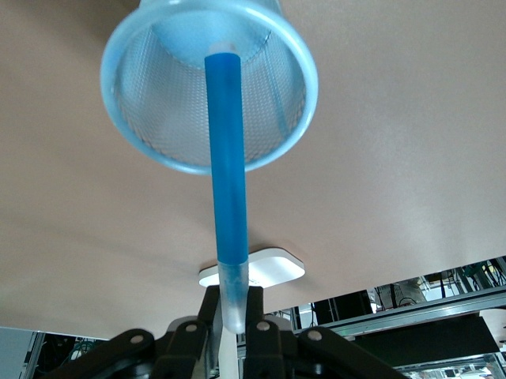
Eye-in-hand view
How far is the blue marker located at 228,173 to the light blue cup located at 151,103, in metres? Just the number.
0.069
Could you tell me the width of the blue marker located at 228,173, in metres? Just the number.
0.013
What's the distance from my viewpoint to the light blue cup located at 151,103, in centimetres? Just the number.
15.9
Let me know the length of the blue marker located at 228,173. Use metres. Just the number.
0.125
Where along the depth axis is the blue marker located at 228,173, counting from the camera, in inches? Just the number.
4.8
